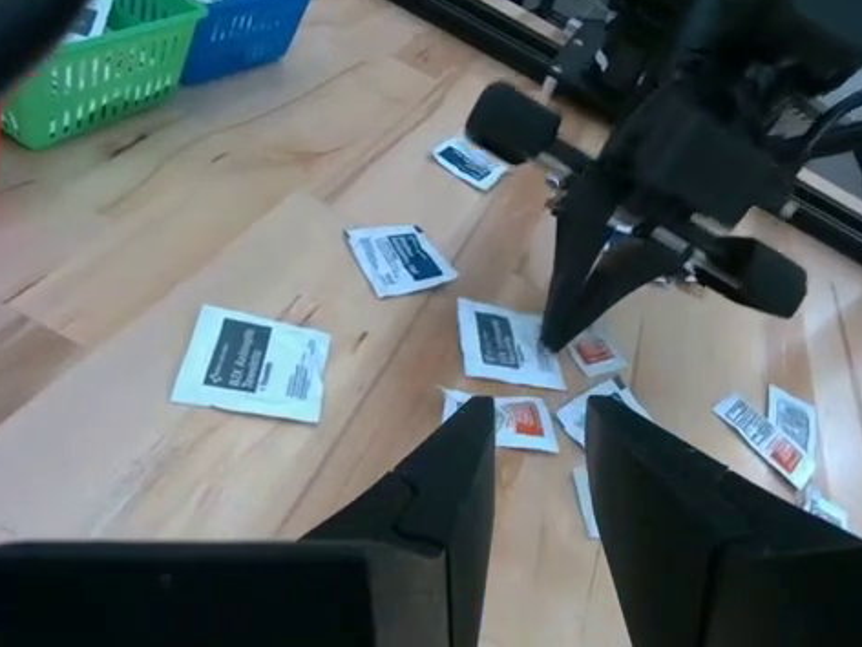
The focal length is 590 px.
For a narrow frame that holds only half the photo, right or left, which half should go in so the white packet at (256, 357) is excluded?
right
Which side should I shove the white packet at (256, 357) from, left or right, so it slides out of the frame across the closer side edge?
right
